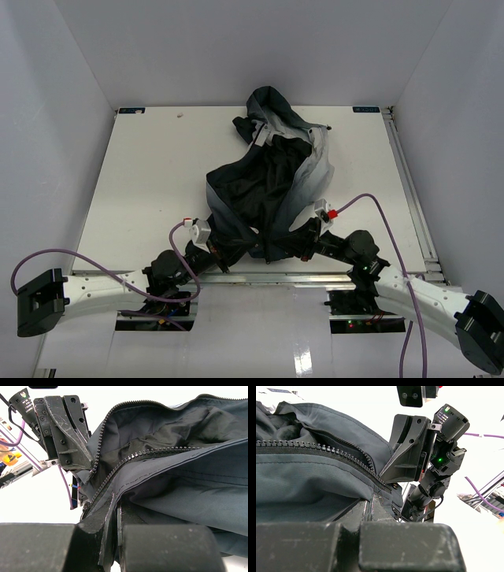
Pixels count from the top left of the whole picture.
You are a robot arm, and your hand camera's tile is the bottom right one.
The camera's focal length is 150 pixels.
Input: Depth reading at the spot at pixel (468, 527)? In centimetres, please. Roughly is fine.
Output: Approx. 56 centimeters
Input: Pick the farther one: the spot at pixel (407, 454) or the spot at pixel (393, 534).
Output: The spot at pixel (407, 454)
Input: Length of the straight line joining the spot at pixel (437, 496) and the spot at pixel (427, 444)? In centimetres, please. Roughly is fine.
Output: Approx. 23 centimeters
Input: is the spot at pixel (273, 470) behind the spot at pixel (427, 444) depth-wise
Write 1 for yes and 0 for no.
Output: 0
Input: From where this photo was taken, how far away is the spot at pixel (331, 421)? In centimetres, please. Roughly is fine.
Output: Approx. 20 centimeters
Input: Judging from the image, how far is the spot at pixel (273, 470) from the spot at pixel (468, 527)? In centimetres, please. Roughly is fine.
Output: Approx. 64 centimeters
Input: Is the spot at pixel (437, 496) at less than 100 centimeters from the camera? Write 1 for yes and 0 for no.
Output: 1
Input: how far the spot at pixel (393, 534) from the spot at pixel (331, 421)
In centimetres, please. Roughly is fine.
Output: Approx. 20 centimeters
